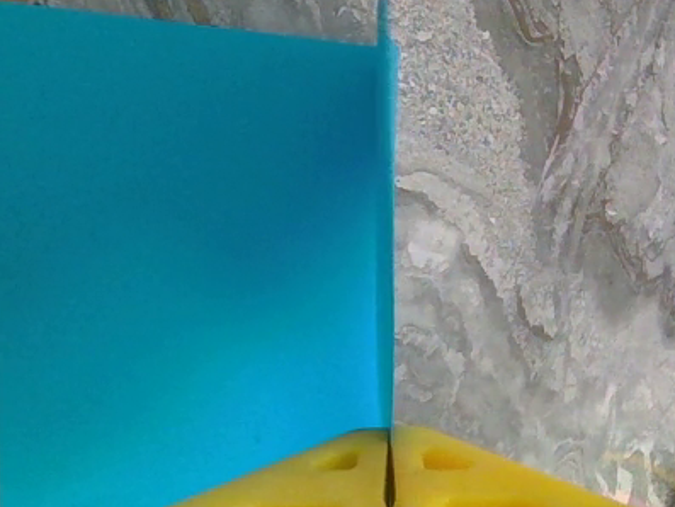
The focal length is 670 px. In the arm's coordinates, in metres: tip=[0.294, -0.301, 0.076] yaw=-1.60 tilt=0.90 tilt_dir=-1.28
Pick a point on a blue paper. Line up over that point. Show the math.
Blue paper: pixel (187, 179)
Spot straight below the gripper: (185, 368)
Offset right in the image ≈ 0.003 m
Offset up in the image ≈ 0.035 m
Image right, in the arm's axes = (cos(yaw), sin(yaw)) = (cos(-1.60), sin(-1.60)) = (-0.029, -1.000)
Image up, in the arm's axes = (-sin(yaw), cos(yaw)) = (1.000, -0.029)
Move = offset right · image right + offset up · image up = 0.003 · (-0.029, -1.000) + 0.035 · (1.000, -0.029) = (0.035, -0.004) m
New position = tip + move = (0.294, -0.301) + (0.035, -0.004) = (0.329, -0.305) m
Length of the move = √(0.035² + (-0.004)²) = 0.035 m
Lined up to begin with (within 0.02 m)? 0.035 ≥ 0.02, so no
